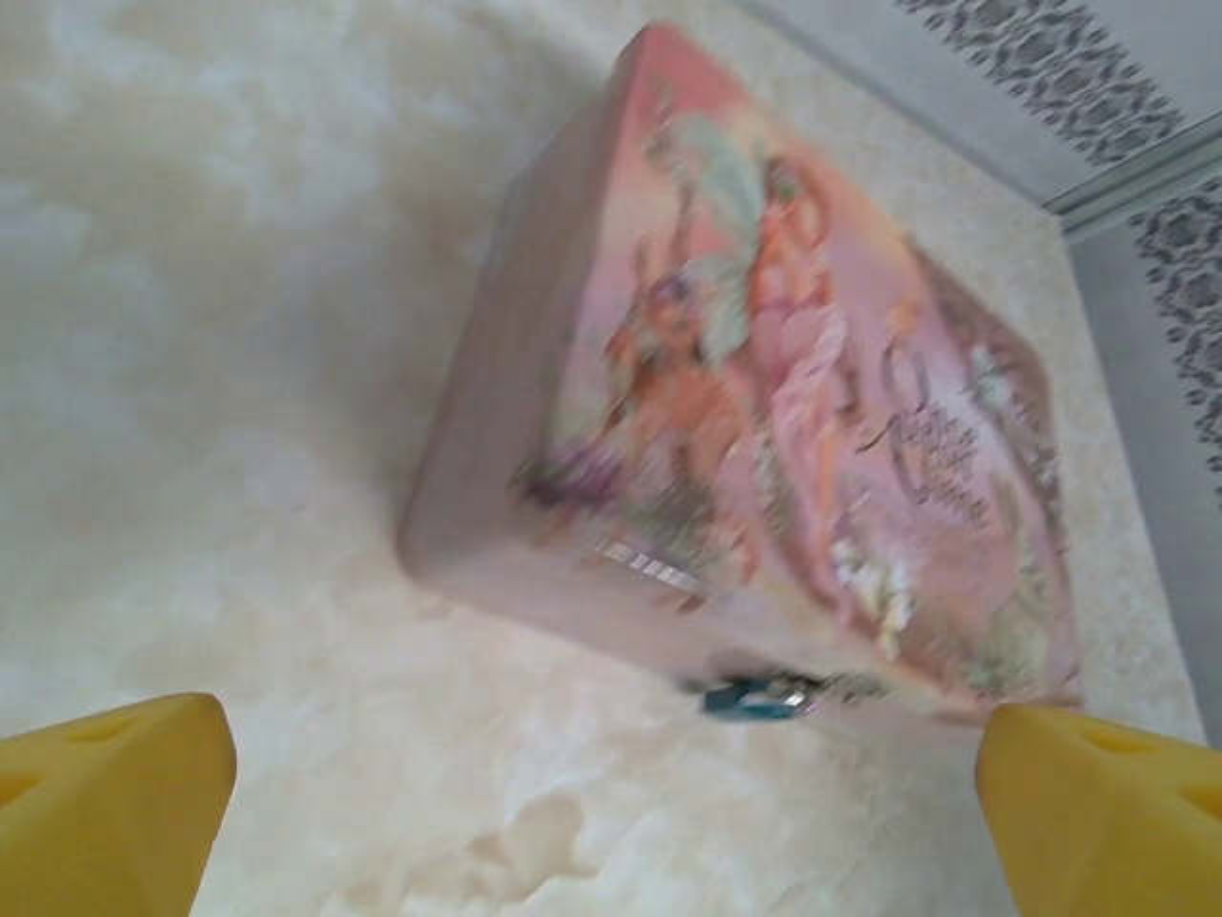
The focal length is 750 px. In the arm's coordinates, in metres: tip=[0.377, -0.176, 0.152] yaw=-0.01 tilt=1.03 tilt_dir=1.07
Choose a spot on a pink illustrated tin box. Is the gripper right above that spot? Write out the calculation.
Pink illustrated tin box: at (575, 480)
Where the gripper would land: (280, 756)
Offset right in the picture ≈ 0.028 m
Offset up in the picture ≈ 0.056 m
Picture right, in the arm's axes = (cos(yaw), sin(yaw)) = (cos(-0.01), sin(-0.01)) = (1.000, -0.010)
Picture up, in the arm's axes = (-sin(yaw), cos(yaw)) = (0.010, 1.000)
Move = offset right × picture right + offset up × picture up = 0.028 × (1.000, -0.010) + 0.056 × (0.010, 1.000) = (0.029, 0.056) m
Goal = tip + move = (0.377, -0.176) + (0.029, 0.056) = (0.406, -0.120) m
Length of the move = √(0.029² + 0.056²) = 0.063 m
Lined up (within 0.02 m)? 0.063 ≥ 0.02, so no
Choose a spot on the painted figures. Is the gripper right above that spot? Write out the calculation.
Painted figures: at (716, 352)
Where the gripper would land: (280, 756)
Offset right in the picture ≈ 0.073 m
Offset up in the picture ≈ 0.104 m
Picture right, in the arm's axes = (cos(yaw), sin(yaw)) = (cos(-0.01), sin(-0.01)) = (1.000, -0.010)
Picture up, in the arm's axes = (-sin(yaw), cos(yaw)) = (0.010, 1.000)
Move = offset right × picture right + offset up × picture up = 0.073 × (1.000, -0.010) + 0.104 × (0.010, 1.000) = (0.074, 0.103) m
Goal = tip + move = (0.377, -0.176) + (0.074, 0.103) = (0.451, -0.073) m
Length of the move = √(0.074² + 0.103²) = 0.127 m
Lined up (within 0.02 m)? 0.127 ≥ 0.02, so no
